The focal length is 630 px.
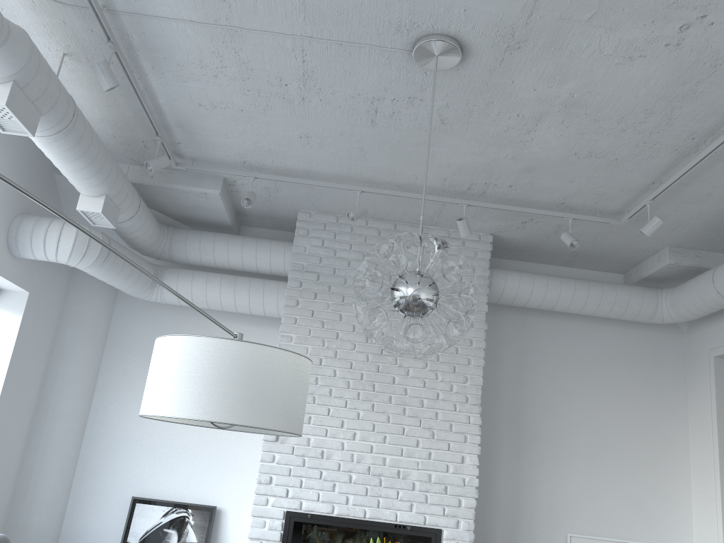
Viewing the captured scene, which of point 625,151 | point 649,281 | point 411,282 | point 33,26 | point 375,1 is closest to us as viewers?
point 411,282

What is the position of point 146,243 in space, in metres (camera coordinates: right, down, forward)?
(-1.74, -0.23, 5.06)

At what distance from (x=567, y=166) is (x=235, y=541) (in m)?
3.84

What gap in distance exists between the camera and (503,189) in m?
4.52

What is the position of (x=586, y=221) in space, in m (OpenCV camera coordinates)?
(1.75, -0.39, 4.88)

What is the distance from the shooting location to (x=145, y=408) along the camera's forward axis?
157cm

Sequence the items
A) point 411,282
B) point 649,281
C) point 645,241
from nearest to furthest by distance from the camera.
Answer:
1. point 411,282
2. point 645,241
3. point 649,281

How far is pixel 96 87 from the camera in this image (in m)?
3.83

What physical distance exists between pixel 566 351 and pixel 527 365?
0.40 metres

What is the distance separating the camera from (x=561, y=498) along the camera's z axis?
17.4 feet

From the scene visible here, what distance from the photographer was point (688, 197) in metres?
4.32

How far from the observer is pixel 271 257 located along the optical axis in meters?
5.29

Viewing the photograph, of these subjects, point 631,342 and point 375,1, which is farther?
point 631,342

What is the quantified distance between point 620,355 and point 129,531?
4444 mm

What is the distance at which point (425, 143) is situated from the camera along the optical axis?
402cm

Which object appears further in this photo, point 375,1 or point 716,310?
point 716,310

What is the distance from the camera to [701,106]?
3319 mm

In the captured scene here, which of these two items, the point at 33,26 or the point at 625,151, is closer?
the point at 33,26

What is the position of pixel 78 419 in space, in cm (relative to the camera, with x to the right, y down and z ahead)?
(-234, 122, 518)

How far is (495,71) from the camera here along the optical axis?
3241 millimetres

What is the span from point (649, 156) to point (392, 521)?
10.1ft

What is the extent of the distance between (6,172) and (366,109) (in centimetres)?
245

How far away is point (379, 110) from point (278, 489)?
282 cm
